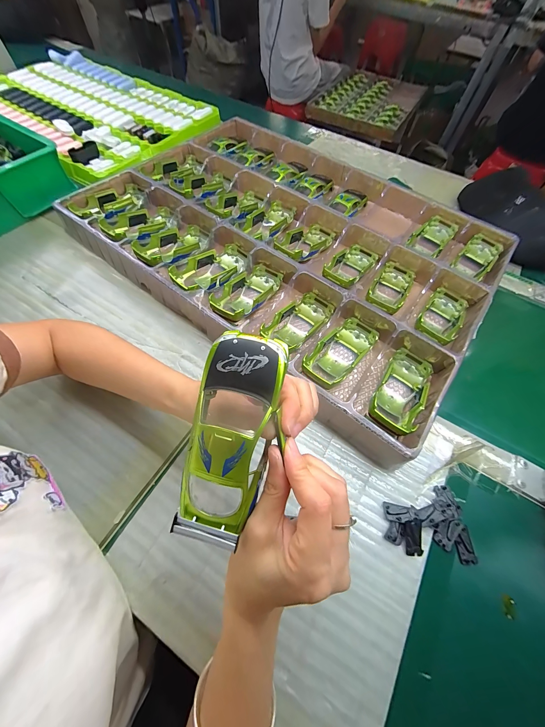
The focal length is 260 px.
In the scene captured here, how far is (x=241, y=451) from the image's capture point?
14.8cm

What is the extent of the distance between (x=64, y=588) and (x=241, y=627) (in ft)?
0.406

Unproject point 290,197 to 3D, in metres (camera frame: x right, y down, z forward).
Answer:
(0.034, -0.313, 0.480)

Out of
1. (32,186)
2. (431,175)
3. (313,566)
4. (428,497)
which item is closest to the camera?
(313,566)

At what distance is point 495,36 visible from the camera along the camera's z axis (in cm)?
125.4

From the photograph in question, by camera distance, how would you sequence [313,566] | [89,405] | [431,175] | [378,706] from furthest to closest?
[431,175] → [89,405] → [378,706] → [313,566]

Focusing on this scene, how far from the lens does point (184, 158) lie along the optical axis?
1.785 ft

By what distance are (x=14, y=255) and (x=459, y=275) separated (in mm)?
723

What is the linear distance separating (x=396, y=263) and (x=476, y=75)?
1884 millimetres

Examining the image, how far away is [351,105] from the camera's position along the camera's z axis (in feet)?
4.251

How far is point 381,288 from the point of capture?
0.430 meters

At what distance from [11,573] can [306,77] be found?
7.116 ft

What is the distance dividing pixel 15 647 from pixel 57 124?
2.937ft

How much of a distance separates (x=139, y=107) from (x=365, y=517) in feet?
3.227

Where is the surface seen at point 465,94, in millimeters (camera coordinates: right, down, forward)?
(1086, -1510, 1434)

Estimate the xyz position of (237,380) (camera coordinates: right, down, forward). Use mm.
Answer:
(-21, 11, 158)

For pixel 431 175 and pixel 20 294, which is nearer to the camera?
pixel 20 294

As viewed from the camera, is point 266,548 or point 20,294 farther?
point 20,294

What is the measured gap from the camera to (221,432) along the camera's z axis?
0.149 meters

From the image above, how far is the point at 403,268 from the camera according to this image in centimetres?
43.4

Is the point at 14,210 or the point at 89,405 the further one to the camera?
the point at 14,210

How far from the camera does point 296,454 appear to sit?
0.155 meters

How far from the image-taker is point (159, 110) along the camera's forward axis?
648 millimetres
